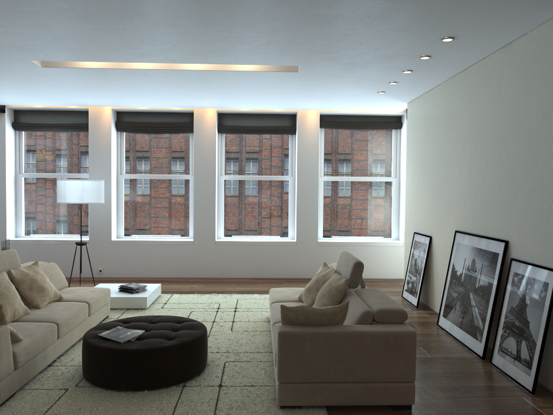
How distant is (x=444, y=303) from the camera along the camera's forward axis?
562 cm

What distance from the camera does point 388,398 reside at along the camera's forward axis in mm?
3438

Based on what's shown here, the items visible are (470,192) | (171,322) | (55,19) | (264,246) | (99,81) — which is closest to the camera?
(55,19)

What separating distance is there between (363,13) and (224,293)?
4.81 m

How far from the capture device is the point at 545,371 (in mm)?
3911

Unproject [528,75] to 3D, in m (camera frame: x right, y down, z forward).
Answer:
(2.21, -1.16, 4.19)

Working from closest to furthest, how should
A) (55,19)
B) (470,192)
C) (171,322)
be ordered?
(55,19), (171,322), (470,192)

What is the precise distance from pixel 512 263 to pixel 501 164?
0.97 m

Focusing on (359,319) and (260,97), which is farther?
(260,97)

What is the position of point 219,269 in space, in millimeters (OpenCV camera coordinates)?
(-1023, 1111, 8602)

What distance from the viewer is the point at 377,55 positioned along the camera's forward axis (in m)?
4.96

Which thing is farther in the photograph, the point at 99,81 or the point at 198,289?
the point at 198,289

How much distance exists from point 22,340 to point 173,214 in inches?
203

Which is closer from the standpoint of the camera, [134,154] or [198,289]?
[198,289]

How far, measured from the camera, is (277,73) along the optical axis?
576 centimetres

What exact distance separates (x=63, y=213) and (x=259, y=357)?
5.85 metres

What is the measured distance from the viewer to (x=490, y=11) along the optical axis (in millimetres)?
3725

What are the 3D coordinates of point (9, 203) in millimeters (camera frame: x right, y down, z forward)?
(-4756, -72, 8547)

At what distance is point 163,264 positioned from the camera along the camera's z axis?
8.56 metres

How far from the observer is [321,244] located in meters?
8.65

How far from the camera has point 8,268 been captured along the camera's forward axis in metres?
4.80

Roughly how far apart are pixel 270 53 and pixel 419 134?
3.08m

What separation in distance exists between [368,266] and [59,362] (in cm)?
570
